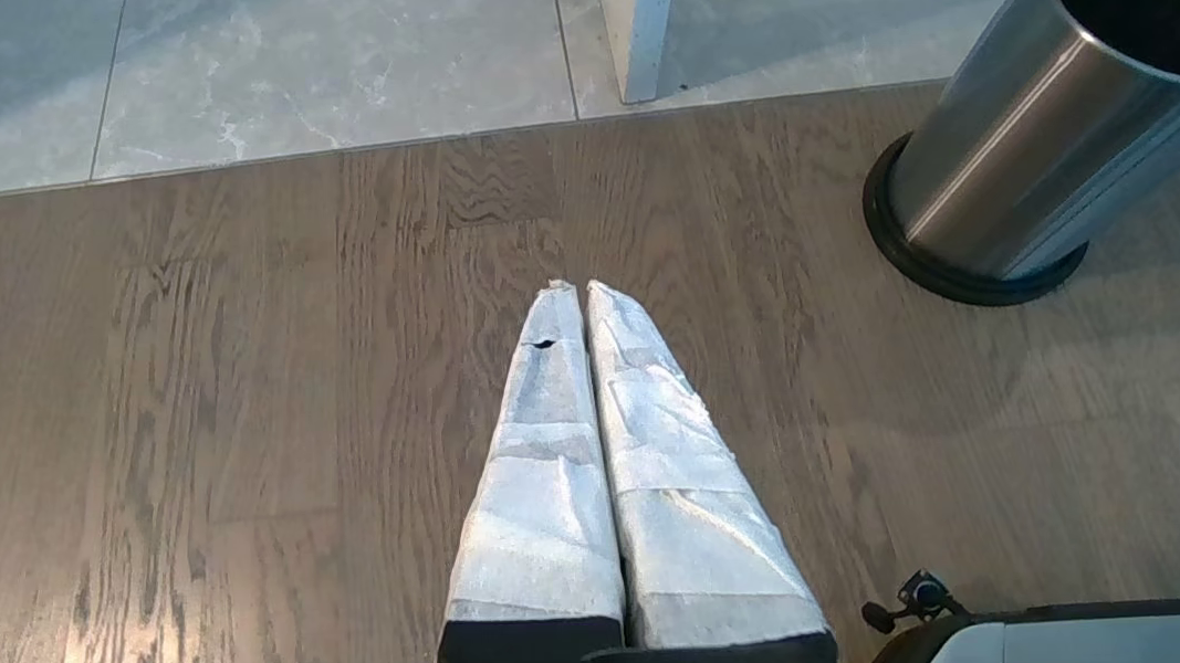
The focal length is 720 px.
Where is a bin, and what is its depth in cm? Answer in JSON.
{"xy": [1079, 105], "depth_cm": 53.4}
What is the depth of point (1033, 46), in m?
0.54
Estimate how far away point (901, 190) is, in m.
0.75
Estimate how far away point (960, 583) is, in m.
0.64
